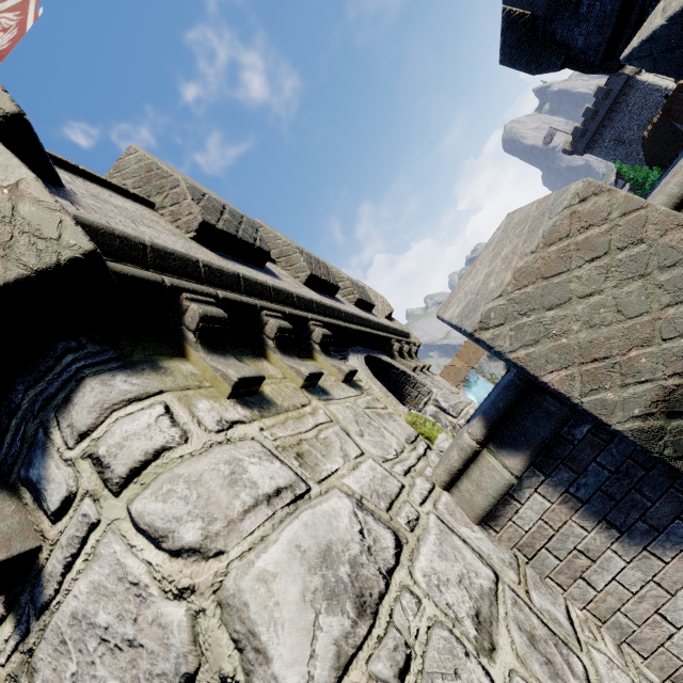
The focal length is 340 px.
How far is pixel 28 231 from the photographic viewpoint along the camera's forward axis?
186 cm

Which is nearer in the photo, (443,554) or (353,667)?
(353,667)

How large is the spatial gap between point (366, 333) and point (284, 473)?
4.62 m

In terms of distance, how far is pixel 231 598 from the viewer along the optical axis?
1435 millimetres

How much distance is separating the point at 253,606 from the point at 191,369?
1543mm

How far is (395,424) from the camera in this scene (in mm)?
4023

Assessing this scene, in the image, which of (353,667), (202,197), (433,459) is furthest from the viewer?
(202,197)

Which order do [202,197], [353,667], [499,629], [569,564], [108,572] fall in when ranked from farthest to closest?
1. [202,197]
2. [569,564]
3. [499,629]
4. [108,572]
5. [353,667]

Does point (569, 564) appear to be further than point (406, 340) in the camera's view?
No

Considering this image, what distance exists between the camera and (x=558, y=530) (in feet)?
9.08

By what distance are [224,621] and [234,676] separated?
181mm

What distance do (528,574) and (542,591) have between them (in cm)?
13

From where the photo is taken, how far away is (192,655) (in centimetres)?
139

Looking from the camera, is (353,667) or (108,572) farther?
(108,572)

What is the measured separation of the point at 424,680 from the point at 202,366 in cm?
211

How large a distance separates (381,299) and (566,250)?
9.16 m

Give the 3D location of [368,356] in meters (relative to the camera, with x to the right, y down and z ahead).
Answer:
(0.51, 0.29, 6.44)

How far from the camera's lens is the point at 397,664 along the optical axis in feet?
4.65

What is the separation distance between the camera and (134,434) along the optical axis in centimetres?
179

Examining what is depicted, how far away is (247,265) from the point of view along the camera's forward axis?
464 cm

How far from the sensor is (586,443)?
2725 millimetres

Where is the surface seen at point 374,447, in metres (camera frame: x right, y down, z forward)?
(0.30, 0.96, 3.10)

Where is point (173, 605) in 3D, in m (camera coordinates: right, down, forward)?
(-0.72, 1.13, 1.46)
